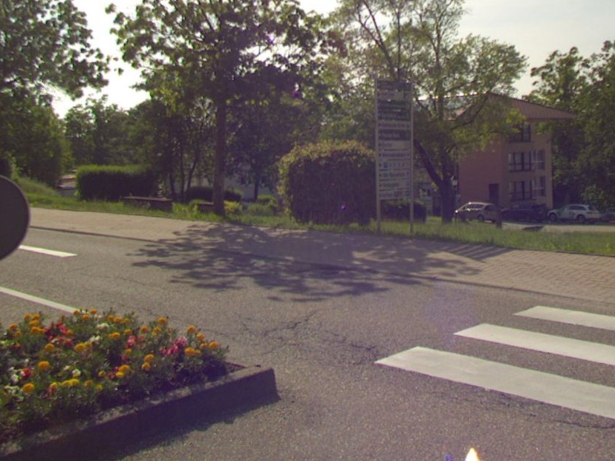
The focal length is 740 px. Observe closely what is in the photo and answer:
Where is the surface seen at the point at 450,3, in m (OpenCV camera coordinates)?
(9.32, -14.32, 46.82)

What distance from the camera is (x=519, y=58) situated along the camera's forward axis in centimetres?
4143

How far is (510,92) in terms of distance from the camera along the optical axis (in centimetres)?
4397

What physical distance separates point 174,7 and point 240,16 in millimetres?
2723

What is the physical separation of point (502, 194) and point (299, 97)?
6225 centimetres

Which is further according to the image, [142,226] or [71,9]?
[71,9]

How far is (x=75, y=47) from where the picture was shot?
35.0 meters

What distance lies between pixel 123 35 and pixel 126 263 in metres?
6.77

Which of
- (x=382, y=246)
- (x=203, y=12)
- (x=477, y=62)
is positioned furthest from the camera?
(x=477, y=62)

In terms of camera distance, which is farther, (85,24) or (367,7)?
(367,7)

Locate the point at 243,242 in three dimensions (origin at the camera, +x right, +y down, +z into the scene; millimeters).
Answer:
(-1109, 186, 12966)

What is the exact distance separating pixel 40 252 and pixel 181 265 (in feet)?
10.6

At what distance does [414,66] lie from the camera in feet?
160

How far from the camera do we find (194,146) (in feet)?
134

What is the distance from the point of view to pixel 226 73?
14.2m

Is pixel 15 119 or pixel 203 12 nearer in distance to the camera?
pixel 203 12

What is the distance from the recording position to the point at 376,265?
33.7 ft

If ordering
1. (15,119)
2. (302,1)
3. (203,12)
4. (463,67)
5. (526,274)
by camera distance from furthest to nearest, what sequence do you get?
1. (463,67)
2. (15,119)
3. (203,12)
4. (302,1)
5. (526,274)

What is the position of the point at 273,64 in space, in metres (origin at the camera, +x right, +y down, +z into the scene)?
(-0.70, -3.36, 15.20)

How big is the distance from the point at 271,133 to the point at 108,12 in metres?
27.0

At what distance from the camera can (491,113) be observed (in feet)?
141

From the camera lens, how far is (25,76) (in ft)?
111

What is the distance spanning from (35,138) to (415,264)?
29.1 meters
